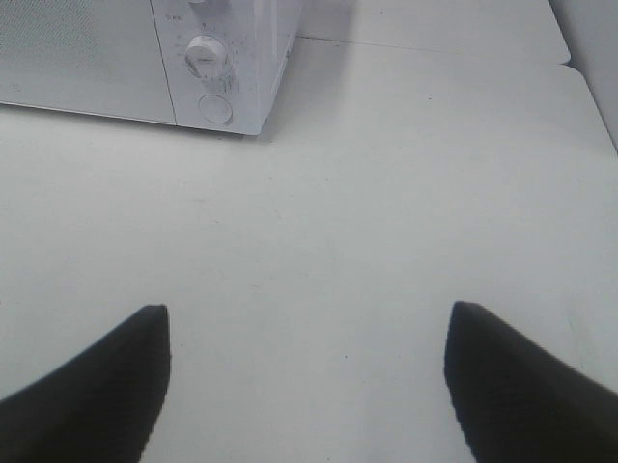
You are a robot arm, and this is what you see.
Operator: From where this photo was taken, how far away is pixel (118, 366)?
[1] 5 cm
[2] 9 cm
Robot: 2
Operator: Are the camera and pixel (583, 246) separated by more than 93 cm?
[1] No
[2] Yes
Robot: 1
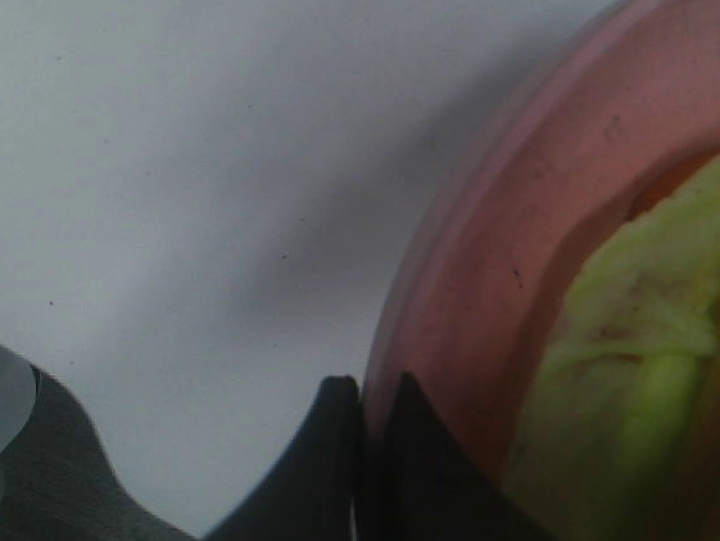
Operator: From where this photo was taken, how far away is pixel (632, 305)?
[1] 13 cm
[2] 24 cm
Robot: 1
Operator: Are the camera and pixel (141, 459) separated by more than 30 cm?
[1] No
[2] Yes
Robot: 1
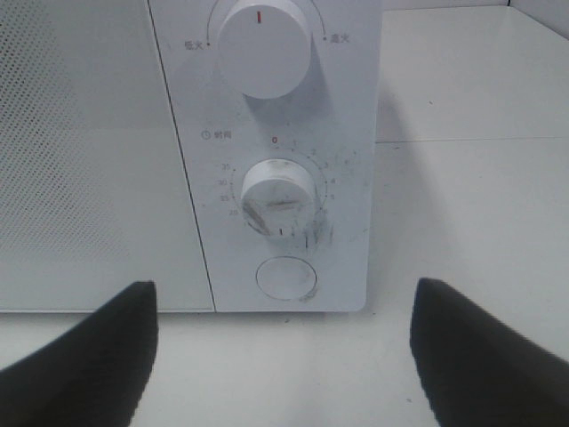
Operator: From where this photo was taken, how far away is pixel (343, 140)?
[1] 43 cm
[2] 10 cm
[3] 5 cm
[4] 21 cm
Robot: 4
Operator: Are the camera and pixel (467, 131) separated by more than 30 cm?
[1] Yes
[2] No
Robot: 1
